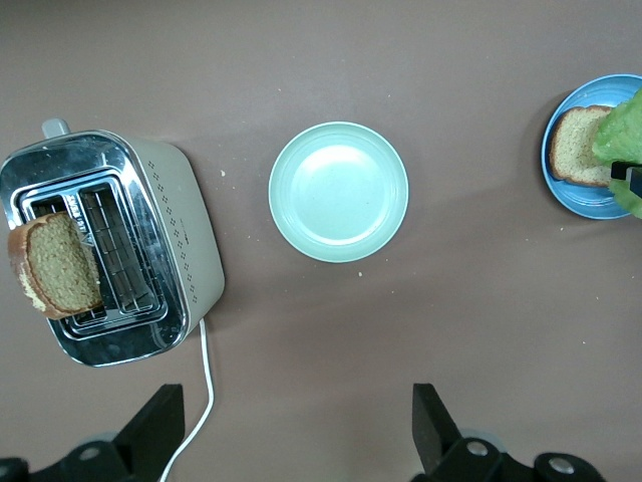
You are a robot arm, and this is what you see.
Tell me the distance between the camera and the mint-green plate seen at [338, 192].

56.6 cm.

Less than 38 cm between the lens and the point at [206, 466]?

No.

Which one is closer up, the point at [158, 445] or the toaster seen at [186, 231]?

The point at [158, 445].

